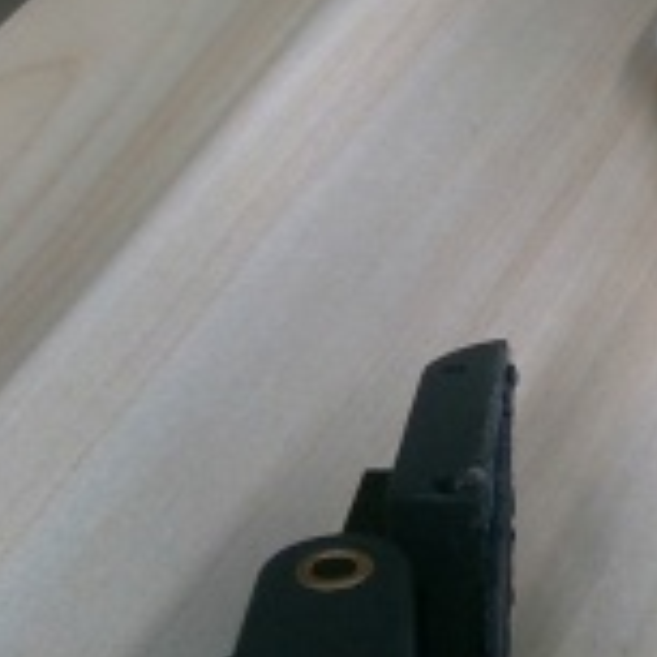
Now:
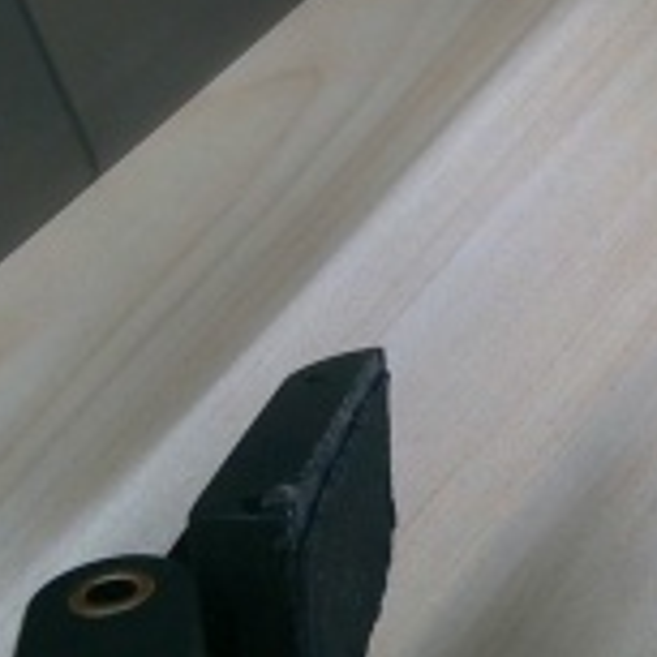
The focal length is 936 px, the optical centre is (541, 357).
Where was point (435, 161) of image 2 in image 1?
[215, 159]
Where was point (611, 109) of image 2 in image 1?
[423, 85]
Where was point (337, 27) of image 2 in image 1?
[93, 8]
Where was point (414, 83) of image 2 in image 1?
[188, 69]
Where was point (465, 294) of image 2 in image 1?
[254, 314]
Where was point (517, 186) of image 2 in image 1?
[313, 183]
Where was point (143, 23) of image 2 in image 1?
out of view
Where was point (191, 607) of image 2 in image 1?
on the gripper
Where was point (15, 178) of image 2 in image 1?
out of view
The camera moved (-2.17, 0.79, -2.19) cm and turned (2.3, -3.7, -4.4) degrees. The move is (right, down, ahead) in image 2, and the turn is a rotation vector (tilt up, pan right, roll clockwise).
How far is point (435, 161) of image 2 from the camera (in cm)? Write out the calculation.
Same point in image 1: (215, 159)
Lens distortion: small
Without the rotation = (215, 159) rotated by (-2.3, 3.7, 4.4) degrees = (298, 180)
Parallax in x = 298 − 435 = -137 px
Pixels from centre = 298 − 541 = -243 px
Depth = (focal length × move right − pixels from centre × move ahead) ÷ parallax = (936 × (-2.17) − (-243) × (-2.19)) ÷ (-137) = (-2031.12 − 532.17) ÷ (-137) = -2563.29 ÷ (-137) = 18.7 cm
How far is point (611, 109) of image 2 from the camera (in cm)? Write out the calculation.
Same point in image 1: (423, 85)
Lens distortion: small
Without the rotation = (423, 85) rotated by (-2.3, 3.7, 4.4) degrees = (504, 121)
Parallax in x = 504 − 611 = -107 px
Pixels from centre = 504 − 541 = -37 px
Depth = (focal length × move right − pixels from centre × move ahead) ÷ parallax = (936 × (-2.17) − (-37) × (-2.19)) ÷ (-107) = (-2031.12 − 81.03) ÷ (-107) = -2112.15 ÷ (-107) = 19.7 cm
